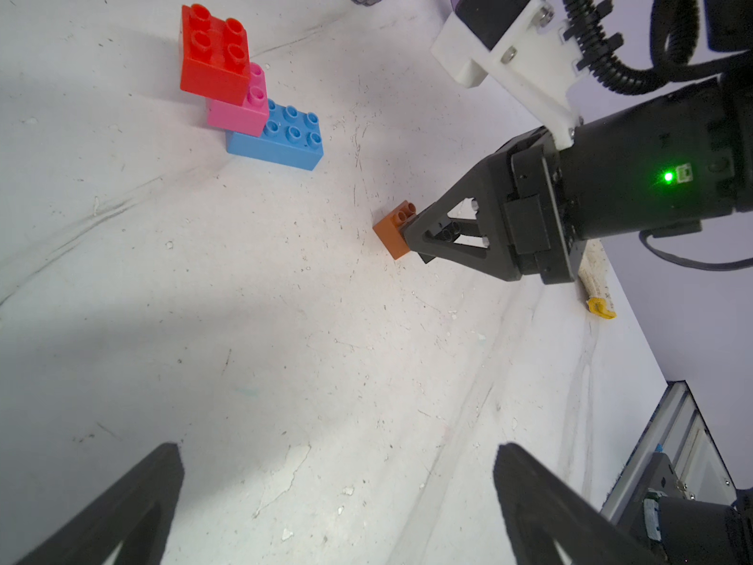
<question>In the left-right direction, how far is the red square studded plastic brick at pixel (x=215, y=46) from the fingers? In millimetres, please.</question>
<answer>63 millimetres to the left to line up with the red square studded plastic brick at pixel (x=215, y=46).</answer>
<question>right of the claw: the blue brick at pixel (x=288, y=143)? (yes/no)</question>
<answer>no</answer>
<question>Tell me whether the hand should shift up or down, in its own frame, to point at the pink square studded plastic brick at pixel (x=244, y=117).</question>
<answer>In the end effector's frame, pointing straight at the pink square studded plastic brick at pixel (x=244, y=117) requires the gripper to move up.</answer>
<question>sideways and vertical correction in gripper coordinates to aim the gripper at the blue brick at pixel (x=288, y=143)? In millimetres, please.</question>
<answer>The in-plane displacement from the gripper axis to the blue brick at pixel (x=288, y=143) amounts to 36 millimetres to the left and 68 millimetres up.</answer>
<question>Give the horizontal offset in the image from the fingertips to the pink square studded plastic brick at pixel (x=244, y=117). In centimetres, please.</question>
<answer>For the pink square studded plastic brick at pixel (x=244, y=117): 5.7 centimetres to the left.</answer>
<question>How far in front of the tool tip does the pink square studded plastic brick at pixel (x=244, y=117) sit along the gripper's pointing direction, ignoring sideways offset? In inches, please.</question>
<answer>Around 5.6 inches to go.</answer>
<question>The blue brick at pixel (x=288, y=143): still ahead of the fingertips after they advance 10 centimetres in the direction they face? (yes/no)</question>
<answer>yes</answer>
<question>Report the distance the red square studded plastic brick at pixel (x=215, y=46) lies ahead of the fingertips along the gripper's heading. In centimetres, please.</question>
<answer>Around 13.0 centimetres forward.</answer>
